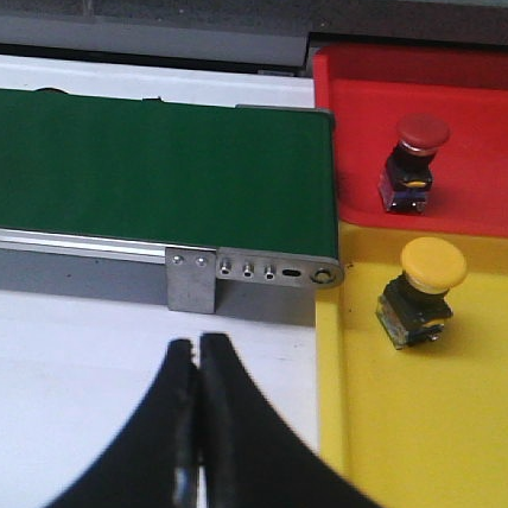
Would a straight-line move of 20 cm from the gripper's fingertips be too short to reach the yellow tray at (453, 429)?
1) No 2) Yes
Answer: 2) Yes
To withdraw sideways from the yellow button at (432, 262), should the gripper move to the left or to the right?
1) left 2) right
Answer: 1) left
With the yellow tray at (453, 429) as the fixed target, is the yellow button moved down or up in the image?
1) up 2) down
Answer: 2) down
